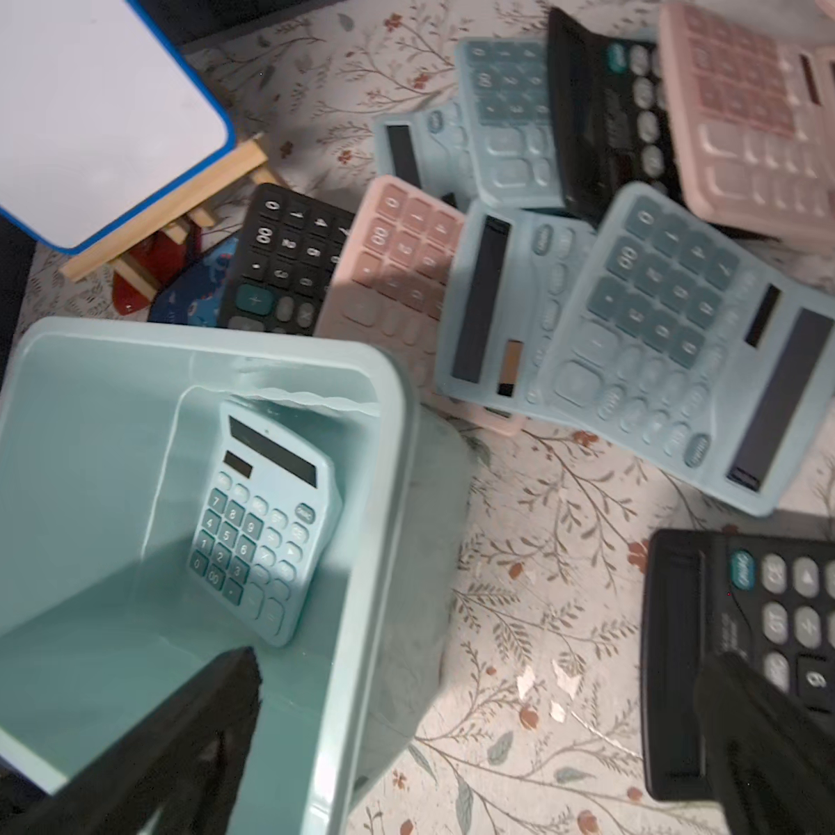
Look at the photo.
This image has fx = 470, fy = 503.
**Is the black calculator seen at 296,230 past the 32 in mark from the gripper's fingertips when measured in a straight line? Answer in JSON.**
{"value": false}

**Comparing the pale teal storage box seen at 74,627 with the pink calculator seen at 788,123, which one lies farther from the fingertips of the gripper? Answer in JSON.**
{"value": "pale teal storage box"}

